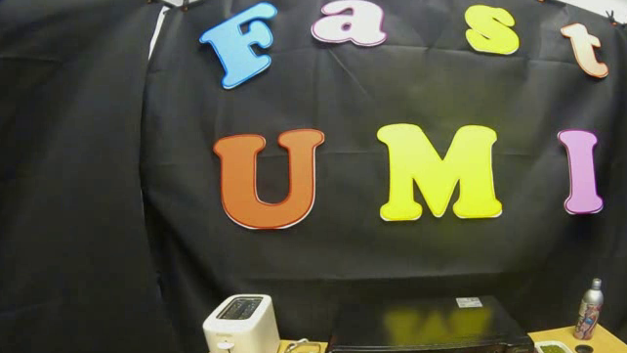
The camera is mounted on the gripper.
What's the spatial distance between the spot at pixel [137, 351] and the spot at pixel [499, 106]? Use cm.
131.2 cm

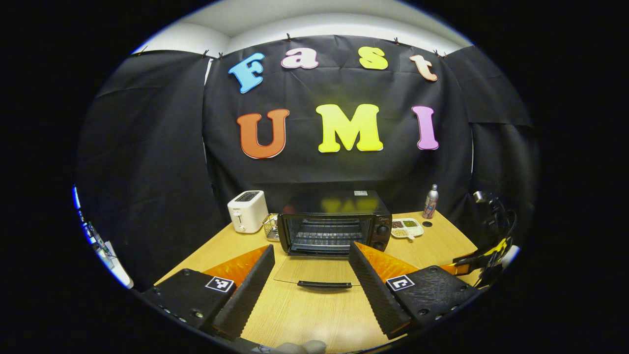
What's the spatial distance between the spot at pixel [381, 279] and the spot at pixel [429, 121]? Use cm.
93.3 cm

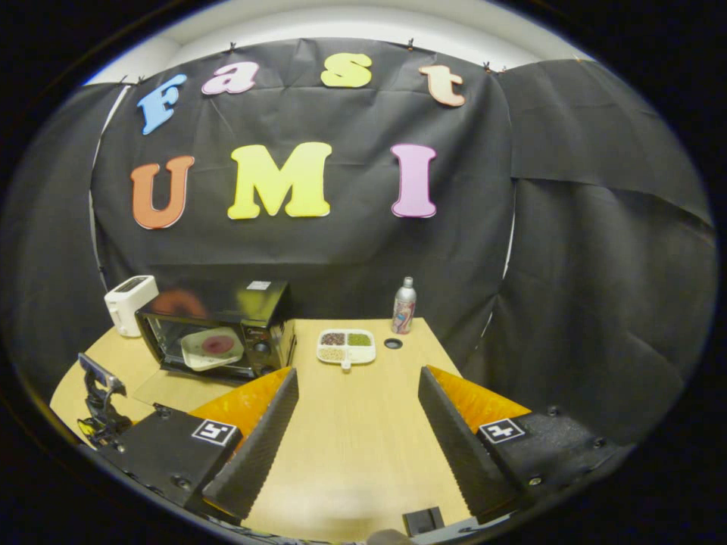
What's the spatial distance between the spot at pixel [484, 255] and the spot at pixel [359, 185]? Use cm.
54.4 cm

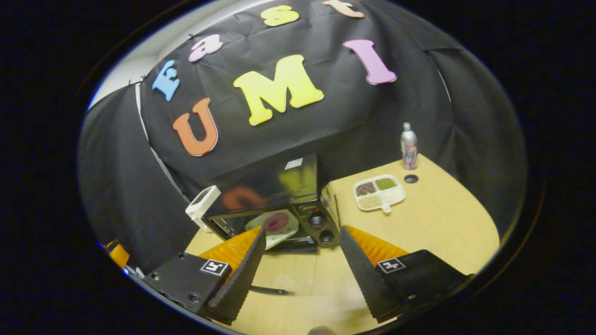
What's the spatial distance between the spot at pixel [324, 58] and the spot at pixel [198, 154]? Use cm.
82.7 cm

